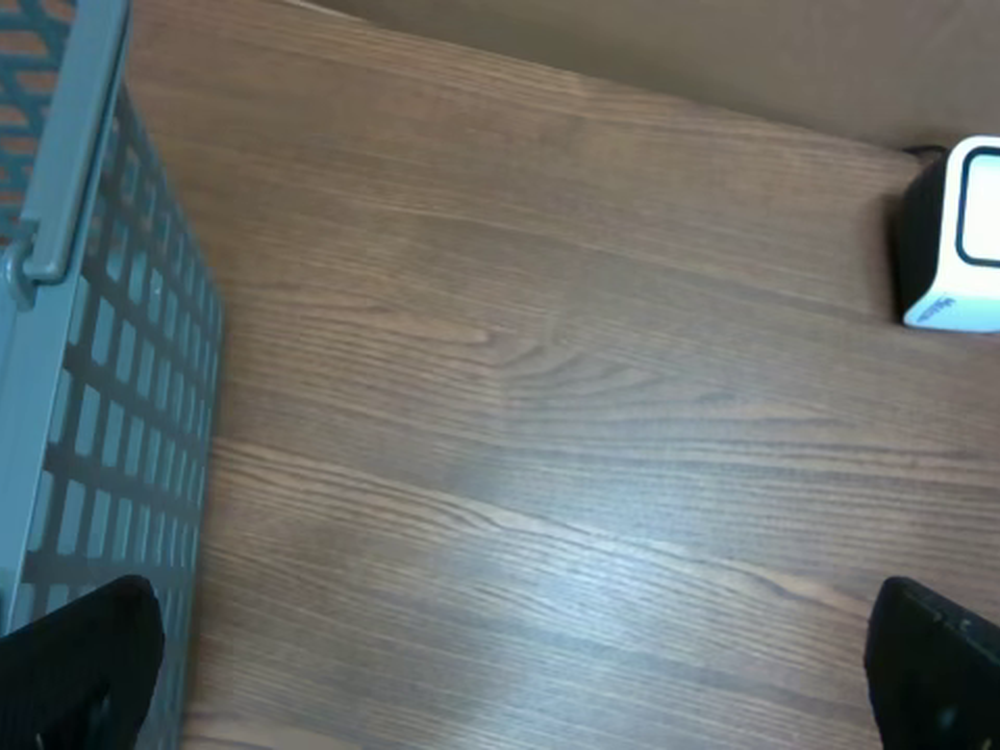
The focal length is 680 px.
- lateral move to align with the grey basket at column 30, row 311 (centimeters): 14.7 to the left
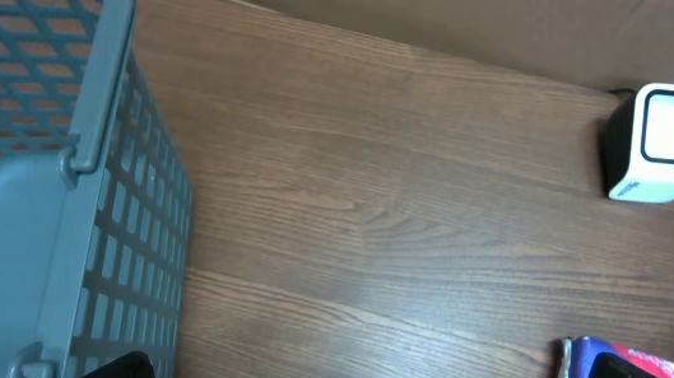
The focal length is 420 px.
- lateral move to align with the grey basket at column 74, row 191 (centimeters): 14.7 to the left
